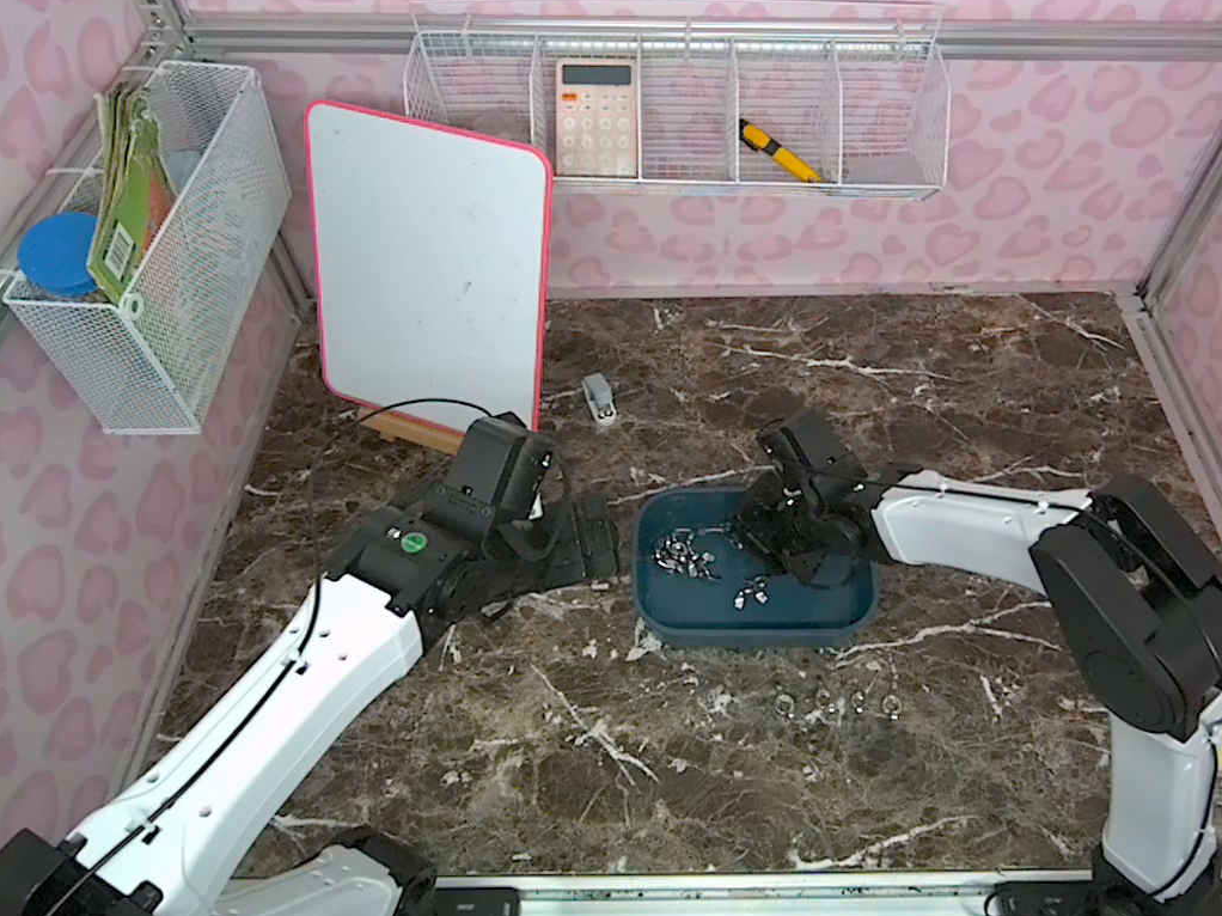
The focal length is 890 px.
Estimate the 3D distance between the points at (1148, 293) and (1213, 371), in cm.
14.4
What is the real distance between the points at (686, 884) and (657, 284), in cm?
74.8
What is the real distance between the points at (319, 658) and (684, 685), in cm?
48.0
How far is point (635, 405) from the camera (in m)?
1.116
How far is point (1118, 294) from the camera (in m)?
1.254
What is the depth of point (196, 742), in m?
0.448
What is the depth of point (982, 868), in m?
0.786
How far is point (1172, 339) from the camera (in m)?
1.240
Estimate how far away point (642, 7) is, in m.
0.971
